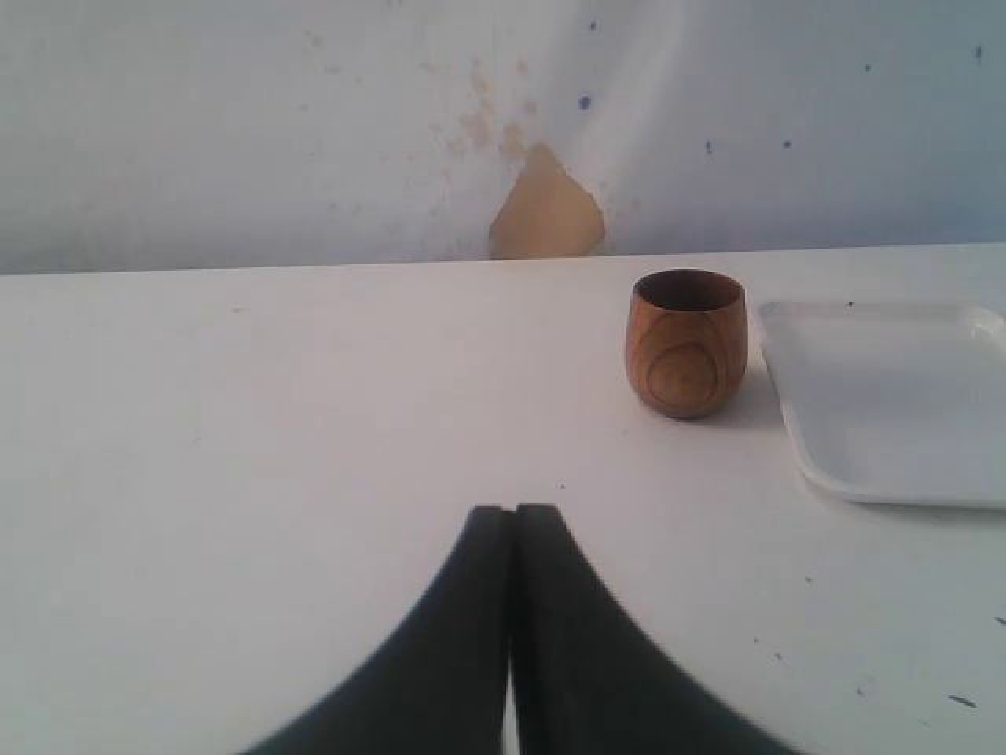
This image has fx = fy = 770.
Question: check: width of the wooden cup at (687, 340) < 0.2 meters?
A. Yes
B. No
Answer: A. Yes

